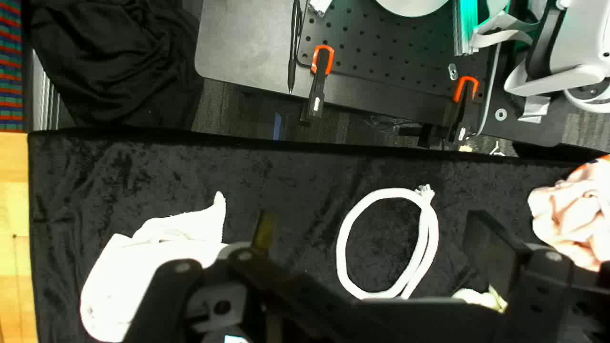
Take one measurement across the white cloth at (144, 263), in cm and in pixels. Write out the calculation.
Physical size ≈ 25.7 cm
Endpoints: (81, 318), (223, 197)
Size in pixels = √((223 - 81)² + (318 - 197)²) = 187 px
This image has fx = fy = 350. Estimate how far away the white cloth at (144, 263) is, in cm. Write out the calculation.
Distance = focal length × physical size / size in pixels = 350 × 25.7 / 187 = 48.1 cm
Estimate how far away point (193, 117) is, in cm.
136.4
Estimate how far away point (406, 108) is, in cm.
54.8
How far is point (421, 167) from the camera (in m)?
0.52
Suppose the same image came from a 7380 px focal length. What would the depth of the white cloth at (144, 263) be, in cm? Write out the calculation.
Distance = focal length × physical size / size in pixels = 7380 × 25.7 / 187 = 1014.3 cm
